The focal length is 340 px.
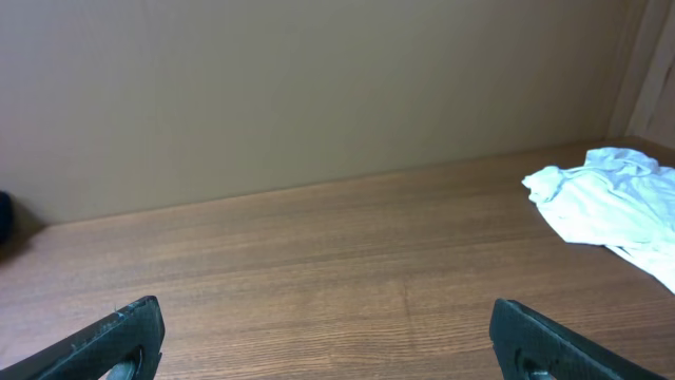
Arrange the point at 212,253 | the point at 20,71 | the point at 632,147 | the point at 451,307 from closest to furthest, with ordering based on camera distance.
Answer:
1. the point at 451,307
2. the point at 212,253
3. the point at 20,71
4. the point at 632,147

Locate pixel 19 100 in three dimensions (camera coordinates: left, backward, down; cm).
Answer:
(50.6, -54.5, -14.3)

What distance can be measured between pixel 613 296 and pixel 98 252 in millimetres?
664

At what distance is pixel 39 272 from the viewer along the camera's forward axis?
51.0 centimetres

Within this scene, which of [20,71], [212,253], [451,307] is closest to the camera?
[451,307]

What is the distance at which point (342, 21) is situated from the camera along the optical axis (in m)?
0.507

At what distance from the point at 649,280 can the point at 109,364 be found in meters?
0.427

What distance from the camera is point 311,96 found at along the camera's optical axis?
0.560m

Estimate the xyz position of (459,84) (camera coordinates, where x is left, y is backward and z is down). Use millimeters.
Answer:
(-206, -559, -171)

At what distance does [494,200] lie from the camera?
1.597 ft

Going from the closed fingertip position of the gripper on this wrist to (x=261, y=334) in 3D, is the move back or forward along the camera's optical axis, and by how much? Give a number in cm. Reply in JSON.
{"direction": "forward", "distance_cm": 24.1}

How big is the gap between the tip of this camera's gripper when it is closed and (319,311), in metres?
0.271

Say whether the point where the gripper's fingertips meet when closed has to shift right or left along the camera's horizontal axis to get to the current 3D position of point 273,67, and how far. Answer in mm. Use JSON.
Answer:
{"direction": "left", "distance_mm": 94}

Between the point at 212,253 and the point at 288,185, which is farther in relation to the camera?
the point at 288,185

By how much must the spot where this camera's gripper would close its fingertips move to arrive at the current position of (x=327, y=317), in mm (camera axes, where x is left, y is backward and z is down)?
(6, -247, 93)

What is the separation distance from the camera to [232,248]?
0.483 meters

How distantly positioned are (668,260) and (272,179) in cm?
53.7

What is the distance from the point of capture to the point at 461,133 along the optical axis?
0.601 m

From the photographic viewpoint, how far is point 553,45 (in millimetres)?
535

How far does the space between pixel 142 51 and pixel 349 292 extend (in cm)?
46.8

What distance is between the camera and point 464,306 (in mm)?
326

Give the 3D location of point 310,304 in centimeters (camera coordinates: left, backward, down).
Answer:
(2.5, -36.1, 12.1)

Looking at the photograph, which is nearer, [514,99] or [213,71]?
[213,71]

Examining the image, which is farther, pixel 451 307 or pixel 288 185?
pixel 288 185

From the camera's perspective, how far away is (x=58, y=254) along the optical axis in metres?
0.548

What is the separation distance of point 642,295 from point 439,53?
0.400 m

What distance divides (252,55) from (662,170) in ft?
1.992
